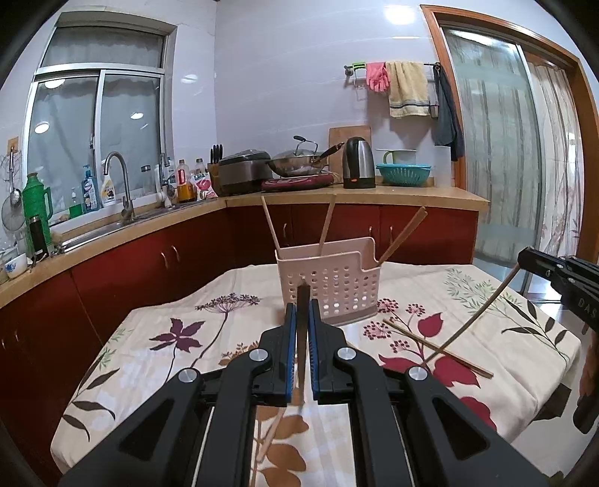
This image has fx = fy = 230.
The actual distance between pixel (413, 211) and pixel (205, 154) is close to 152 cm.
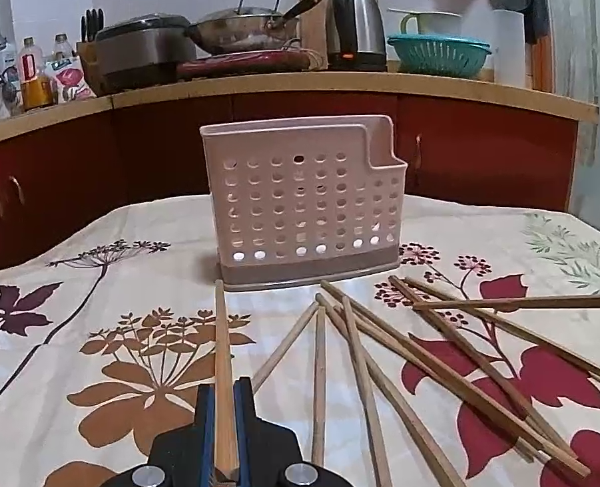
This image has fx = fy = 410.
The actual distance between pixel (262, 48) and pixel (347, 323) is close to 93 cm.
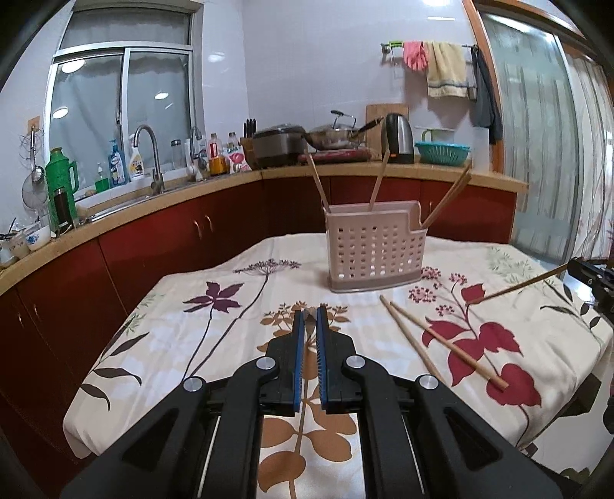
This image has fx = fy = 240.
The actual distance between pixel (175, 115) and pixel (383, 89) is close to 138 cm.
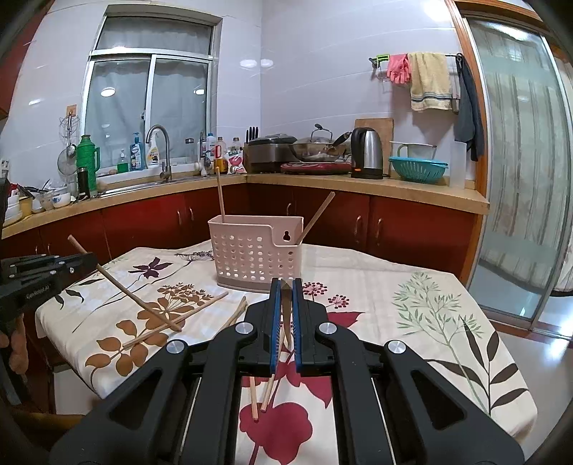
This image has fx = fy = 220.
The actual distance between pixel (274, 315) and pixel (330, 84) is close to 161 cm.
